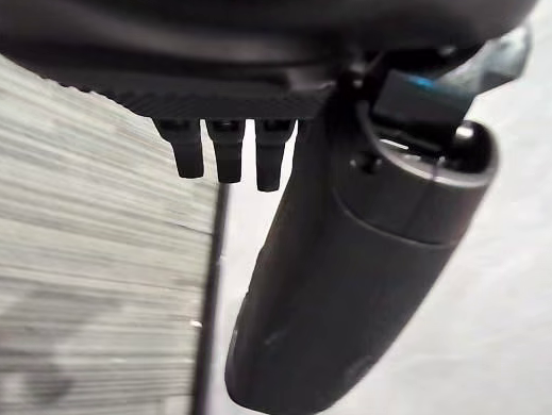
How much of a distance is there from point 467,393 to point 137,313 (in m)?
0.542

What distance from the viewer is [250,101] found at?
0.063 metres

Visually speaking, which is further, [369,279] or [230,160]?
[230,160]

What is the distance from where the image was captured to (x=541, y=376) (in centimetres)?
26.9

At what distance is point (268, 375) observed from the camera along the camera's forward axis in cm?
10.7

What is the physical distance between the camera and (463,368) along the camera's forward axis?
0.308 m

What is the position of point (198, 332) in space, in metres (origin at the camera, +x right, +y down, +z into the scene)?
(-0.165, 0.267, 0.676)

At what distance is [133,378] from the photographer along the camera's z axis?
578 millimetres

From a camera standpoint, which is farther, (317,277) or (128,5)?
(317,277)

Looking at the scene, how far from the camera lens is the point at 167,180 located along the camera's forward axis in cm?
71.6

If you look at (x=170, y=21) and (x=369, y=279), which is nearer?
(x=170, y=21)

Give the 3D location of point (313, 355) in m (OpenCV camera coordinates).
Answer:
(0.011, 0.043, 0.093)

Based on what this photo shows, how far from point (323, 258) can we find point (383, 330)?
3.1 centimetres

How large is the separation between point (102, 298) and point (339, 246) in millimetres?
631

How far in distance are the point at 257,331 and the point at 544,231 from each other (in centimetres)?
32.5

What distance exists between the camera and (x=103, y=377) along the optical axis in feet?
1.806

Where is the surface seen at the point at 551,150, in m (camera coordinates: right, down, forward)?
(0.265, -0.055, 0.320)

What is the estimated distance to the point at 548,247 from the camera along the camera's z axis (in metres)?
0.296

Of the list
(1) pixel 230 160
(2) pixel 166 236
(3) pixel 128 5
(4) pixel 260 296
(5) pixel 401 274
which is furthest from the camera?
(2) pixel 166 236

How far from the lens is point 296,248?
0.070 metres

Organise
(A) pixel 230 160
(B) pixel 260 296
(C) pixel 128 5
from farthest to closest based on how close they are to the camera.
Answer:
(A) pixel 230 160, (B) pixel 260 296, (C) pixel 128 5

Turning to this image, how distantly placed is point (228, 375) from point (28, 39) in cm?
13.2

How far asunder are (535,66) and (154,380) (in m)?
0.740
